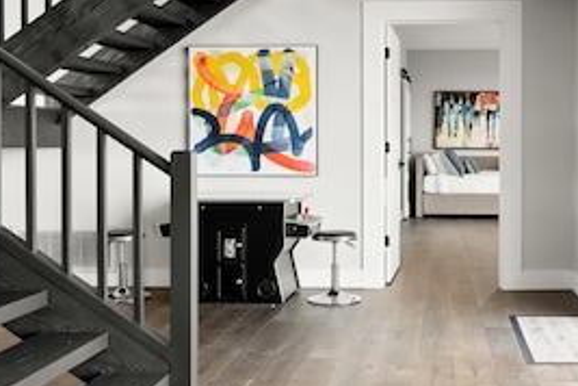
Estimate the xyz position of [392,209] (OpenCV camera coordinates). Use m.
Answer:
(0.86, 0.13, 7.38)

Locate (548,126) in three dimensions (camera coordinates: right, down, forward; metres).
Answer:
(1.99, -0.50, 6.70)

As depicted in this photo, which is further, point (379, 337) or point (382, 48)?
point (382, 48)

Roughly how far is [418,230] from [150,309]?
538 cm

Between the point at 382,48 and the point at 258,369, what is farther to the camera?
the point at 382,48

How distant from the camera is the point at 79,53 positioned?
5668mm

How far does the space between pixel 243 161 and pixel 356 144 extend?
87cm

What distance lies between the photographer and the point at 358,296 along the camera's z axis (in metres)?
6.58

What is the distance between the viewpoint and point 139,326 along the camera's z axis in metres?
3.96

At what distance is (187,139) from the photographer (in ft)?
23.1

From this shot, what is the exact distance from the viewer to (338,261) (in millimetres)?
6829

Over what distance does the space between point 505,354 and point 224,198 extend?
2663mm

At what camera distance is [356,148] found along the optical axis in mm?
6895

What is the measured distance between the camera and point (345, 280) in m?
6.97

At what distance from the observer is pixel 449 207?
41.1ft

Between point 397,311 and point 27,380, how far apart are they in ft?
10.6

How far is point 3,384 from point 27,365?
0.25 meters

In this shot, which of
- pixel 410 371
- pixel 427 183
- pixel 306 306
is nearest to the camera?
pixel 410 371

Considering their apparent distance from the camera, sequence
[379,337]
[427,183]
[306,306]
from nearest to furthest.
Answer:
1. [379,337]
2. [306,306]
3. [427,183]

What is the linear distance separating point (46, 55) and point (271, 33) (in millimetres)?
1889

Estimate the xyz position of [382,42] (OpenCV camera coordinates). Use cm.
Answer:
(72, -116, 686)

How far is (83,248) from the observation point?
7.27 metres

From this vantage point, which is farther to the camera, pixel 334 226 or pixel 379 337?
pixel 334 226
